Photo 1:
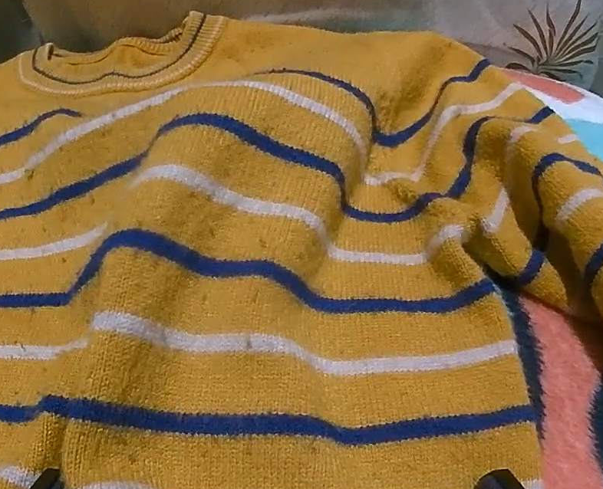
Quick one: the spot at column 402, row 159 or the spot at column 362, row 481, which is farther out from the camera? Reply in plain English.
That would be the spot at column 402, row 159.
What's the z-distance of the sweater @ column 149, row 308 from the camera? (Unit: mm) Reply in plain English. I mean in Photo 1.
Maybe 115 mm.
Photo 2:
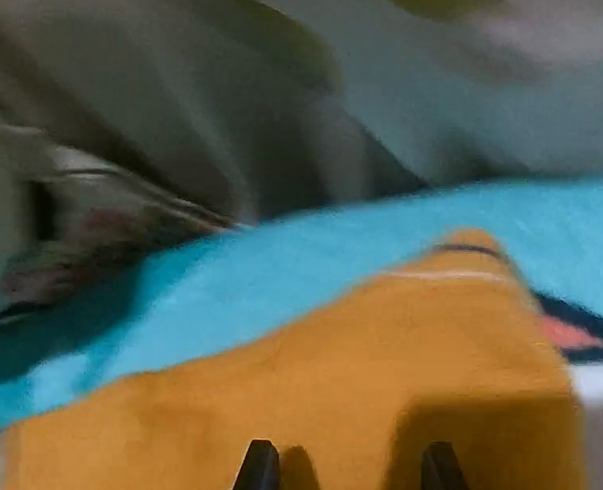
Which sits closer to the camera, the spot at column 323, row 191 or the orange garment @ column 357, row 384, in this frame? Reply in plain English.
The orange garment @ column 357, row 384 is the nearer one.
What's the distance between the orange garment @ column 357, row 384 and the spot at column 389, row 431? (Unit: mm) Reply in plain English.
16 mm or so.
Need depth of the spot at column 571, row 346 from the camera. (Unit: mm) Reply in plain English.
144 mm from the camera.
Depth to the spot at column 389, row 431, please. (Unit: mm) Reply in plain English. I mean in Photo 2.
Maybe 112 mm.
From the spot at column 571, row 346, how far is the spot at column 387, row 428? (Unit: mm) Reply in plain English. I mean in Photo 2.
About 78 mm.
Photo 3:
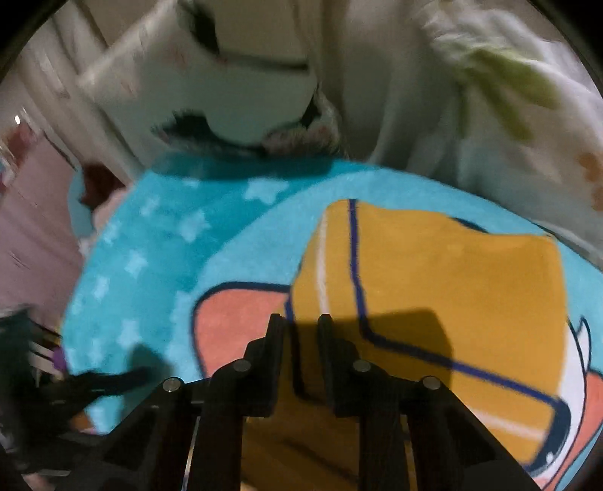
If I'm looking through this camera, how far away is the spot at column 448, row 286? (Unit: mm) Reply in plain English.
Depth: 113 mm.
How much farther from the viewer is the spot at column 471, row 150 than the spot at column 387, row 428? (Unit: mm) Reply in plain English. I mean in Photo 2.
The gap is 74 mm.
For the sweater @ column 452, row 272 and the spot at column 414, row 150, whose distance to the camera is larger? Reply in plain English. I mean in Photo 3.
The spot at column 414, row 150 sits farther back.
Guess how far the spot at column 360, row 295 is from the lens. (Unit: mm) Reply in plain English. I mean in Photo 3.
122 mm from the camera.
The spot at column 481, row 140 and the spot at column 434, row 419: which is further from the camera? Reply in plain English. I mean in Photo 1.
My answer is the spot at column 481, row 140.
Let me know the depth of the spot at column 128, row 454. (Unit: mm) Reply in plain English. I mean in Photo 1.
96 mm or so.
